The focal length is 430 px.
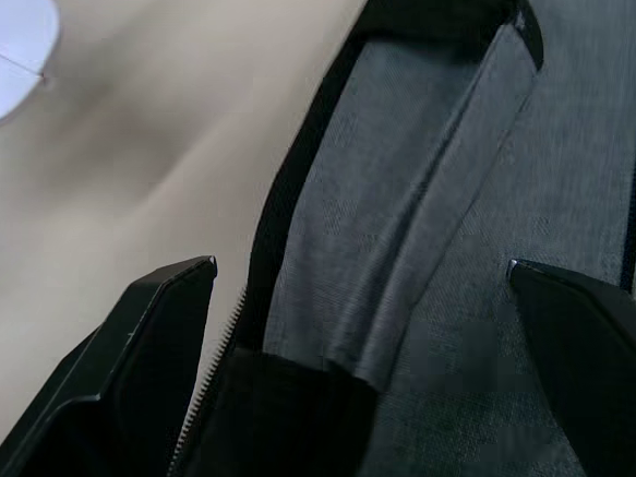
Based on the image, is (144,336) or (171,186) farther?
(171,186)

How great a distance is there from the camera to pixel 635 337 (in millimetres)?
63

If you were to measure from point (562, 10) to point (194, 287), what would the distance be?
0.470 feet

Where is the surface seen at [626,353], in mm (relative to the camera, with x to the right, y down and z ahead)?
(46, 17, 63)

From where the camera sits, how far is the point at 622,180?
0.357 ft

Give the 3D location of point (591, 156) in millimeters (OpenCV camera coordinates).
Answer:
(73, -22, 113)

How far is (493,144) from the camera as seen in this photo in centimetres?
11.3

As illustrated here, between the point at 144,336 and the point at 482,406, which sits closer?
the point at 144,336

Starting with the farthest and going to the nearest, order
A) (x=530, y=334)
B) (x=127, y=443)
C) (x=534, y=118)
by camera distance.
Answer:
(x=534, y=118)
(x=530, y=334)
(x=127, y=443)

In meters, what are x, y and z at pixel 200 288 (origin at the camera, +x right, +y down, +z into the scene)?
(-0.025, 0.011, 0.090)

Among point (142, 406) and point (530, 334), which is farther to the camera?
point (530, 334)

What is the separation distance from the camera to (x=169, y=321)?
0.241ft

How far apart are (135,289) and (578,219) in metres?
0.102

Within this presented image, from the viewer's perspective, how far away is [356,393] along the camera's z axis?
9.0 cm

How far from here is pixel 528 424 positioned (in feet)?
0.285

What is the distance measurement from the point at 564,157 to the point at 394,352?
70mm

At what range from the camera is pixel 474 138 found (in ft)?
0.359

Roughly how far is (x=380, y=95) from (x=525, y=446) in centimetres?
9.9

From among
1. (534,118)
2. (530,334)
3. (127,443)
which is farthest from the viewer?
(534,118)

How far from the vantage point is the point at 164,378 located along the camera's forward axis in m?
0.071

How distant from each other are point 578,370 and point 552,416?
0.019m

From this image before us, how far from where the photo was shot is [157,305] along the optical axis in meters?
0.070

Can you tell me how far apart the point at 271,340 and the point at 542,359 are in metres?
0.057
